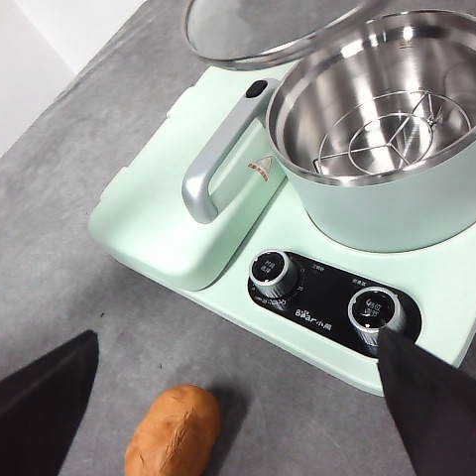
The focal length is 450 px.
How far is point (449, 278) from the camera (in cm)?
29.5
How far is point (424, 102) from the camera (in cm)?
33.2
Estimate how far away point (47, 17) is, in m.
1.267
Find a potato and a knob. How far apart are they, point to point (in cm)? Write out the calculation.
Potato: pixel (175, 436), depth ≈ 32.3 cm
Knob: pixel (274, 270), depth ≈ 33.4 cm
Offset in the image plane ≈ 13.9 cm
Depth offset = 33.4 − 32.3 = 1.1 cm
Straight-line distance = √(offset in the image plane² + depth offset²) = √(13.9² + 1.1²) = 13.9 cm
